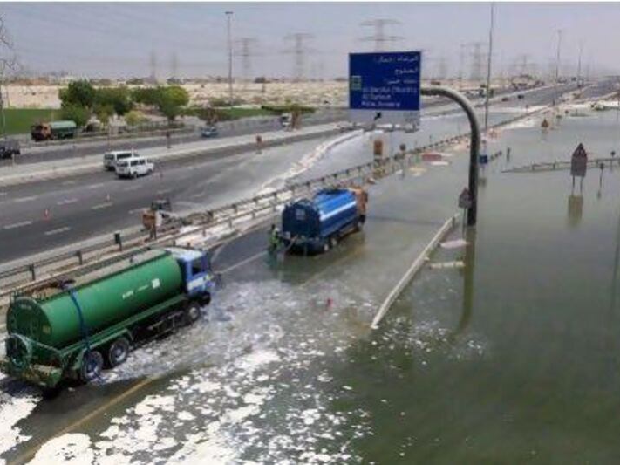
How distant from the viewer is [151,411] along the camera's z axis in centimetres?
1774

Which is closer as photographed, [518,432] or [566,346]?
[518,432]

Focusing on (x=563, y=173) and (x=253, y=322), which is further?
(x=563, y=173)

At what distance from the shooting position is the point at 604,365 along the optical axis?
1996 centimetres

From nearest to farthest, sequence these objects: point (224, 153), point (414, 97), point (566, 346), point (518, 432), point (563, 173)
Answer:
point (518, 432), point (566, 346), point (414, 97), point (563, 173), point (224, 153)

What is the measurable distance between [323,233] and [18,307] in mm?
16980

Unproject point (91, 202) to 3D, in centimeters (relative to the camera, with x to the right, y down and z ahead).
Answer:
(-1579, -215, 4620)

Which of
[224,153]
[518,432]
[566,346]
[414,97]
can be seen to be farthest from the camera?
[224,153]

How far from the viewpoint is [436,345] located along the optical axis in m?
21.8

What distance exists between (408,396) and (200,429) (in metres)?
5.95

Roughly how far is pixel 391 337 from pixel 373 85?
20881 mm

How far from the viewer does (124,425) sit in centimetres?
1703

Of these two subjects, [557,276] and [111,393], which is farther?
[557,276]

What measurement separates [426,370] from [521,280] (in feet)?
33.5

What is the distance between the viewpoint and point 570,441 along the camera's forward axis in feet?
52.2

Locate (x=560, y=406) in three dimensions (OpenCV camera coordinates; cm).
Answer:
(696, 485, 1754)

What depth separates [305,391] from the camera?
1879 cm

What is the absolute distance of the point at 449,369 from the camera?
65.7ft

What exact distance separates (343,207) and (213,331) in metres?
13.7

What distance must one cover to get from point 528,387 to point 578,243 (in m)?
18.0

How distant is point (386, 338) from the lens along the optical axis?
22479 mm

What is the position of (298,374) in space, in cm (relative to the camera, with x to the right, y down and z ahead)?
(-35, 444, 1984)

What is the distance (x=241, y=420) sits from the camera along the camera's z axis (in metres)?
17.2
